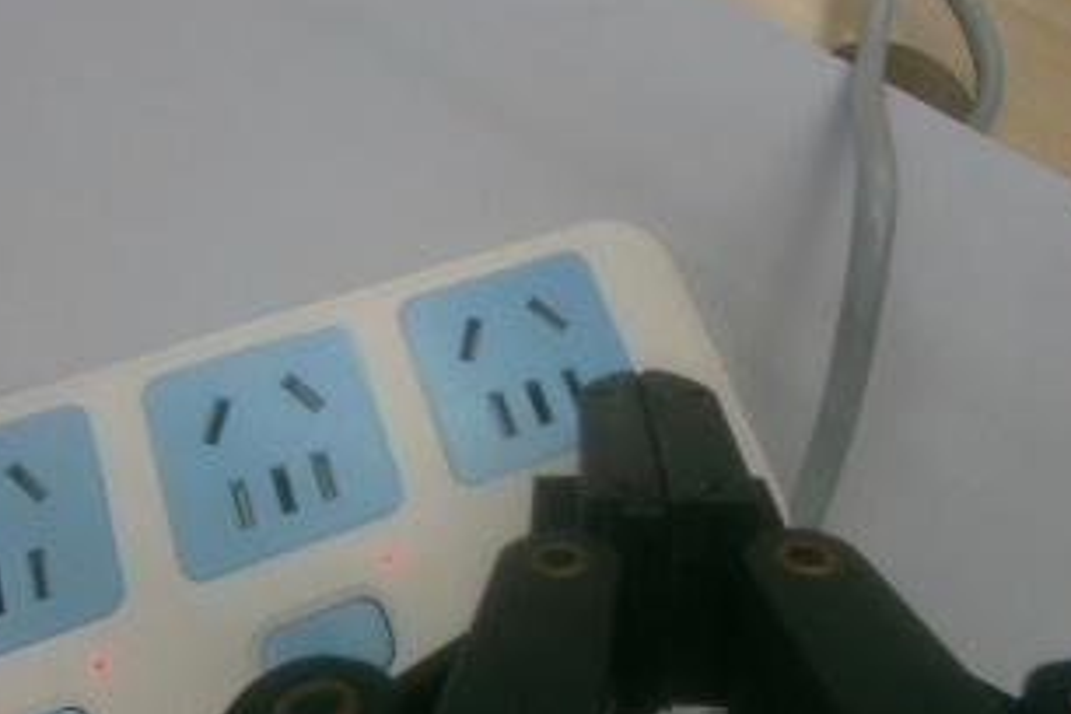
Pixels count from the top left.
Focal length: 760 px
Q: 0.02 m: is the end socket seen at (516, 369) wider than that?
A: Yep.
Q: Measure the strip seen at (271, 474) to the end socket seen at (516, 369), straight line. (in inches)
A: 1.6 in.
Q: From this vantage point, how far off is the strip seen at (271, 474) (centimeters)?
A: 11.7 cm.
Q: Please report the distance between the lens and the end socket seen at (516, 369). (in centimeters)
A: 12.6 cm.
